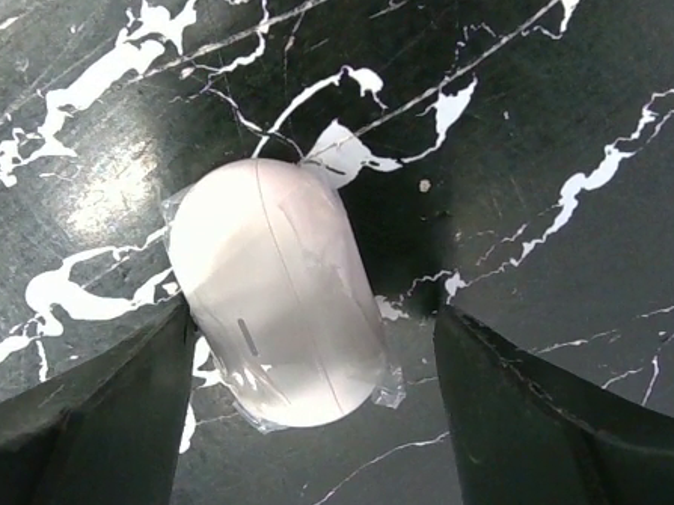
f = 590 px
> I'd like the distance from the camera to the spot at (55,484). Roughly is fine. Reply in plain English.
Close to 69 millimeters.
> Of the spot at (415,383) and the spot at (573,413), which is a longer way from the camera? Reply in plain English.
The spot at (415,383) sits farther back.
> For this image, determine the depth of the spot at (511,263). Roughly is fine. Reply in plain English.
The camera is 152 millimeters from the spot at (511,263).
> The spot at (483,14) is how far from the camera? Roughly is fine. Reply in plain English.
About 125 millimeters from the camera.
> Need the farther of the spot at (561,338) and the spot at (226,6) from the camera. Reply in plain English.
the spot at (561,338)
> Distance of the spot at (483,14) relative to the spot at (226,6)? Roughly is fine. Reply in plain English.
Roughly 54 millimeters.
